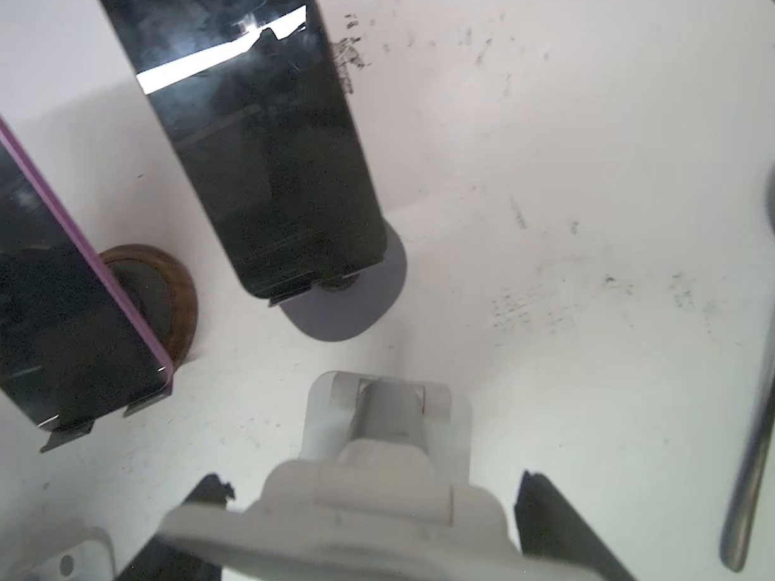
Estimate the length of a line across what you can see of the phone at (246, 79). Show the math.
True size: about 7.0 cm
Edges: (154, 110), (332, 52)
Size in pixels = sqrt((332 - 154)^2 + (110 - 52)^2) = 187 px
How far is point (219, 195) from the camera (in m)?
0.18
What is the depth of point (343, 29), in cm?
31.6
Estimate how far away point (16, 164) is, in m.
0.17
